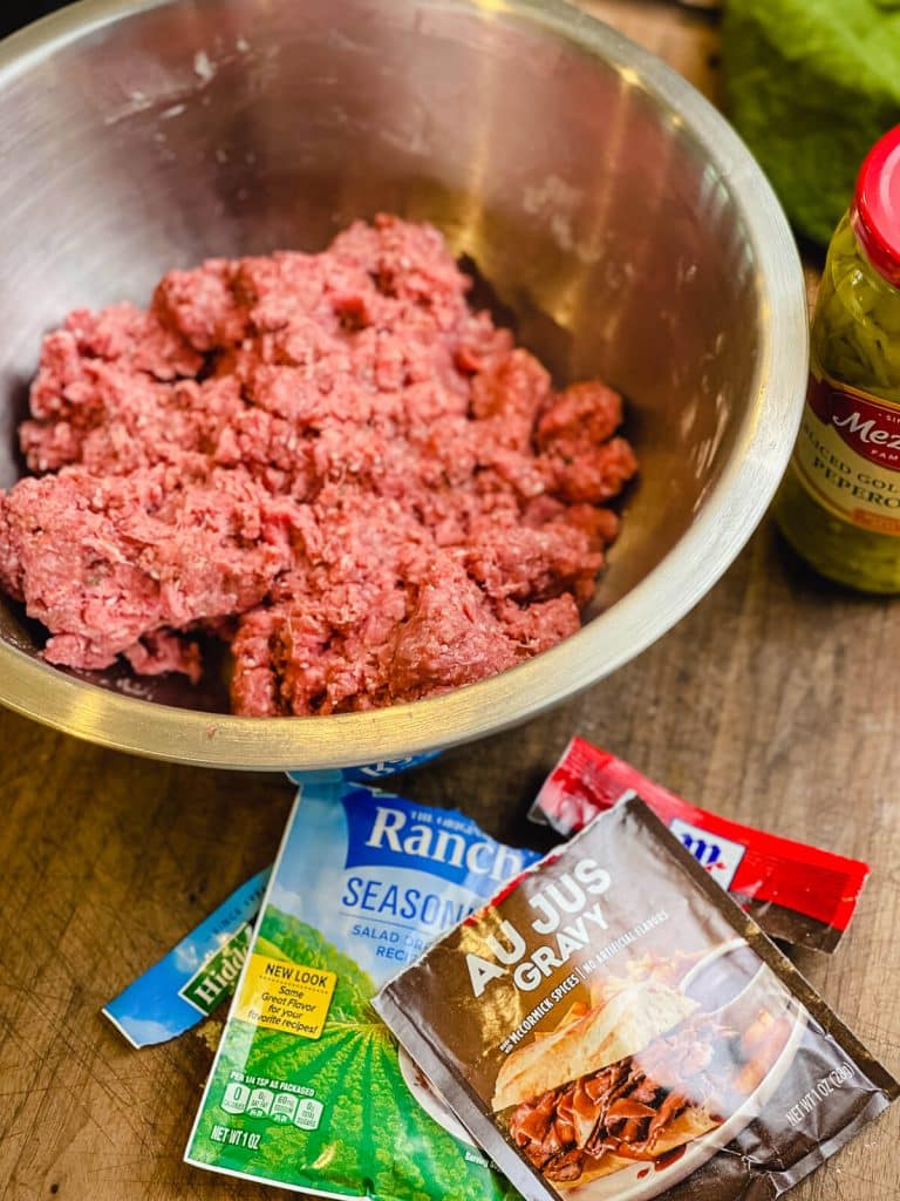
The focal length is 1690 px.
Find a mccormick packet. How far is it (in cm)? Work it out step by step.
Position in the image: (720, 846)
Opposite edges: (554, 768), (852, 915)
Apparent size = √((852 - 554)² + (915 - 768)²) = 332 px
True size ≈ 9.5 cm
Depth = focal length × true size / apparent size = 1690 × 9.5 / 332 = 48.4 cm
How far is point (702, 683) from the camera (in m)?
0.52
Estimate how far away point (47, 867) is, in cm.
50.0
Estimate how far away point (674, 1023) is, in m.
0.45
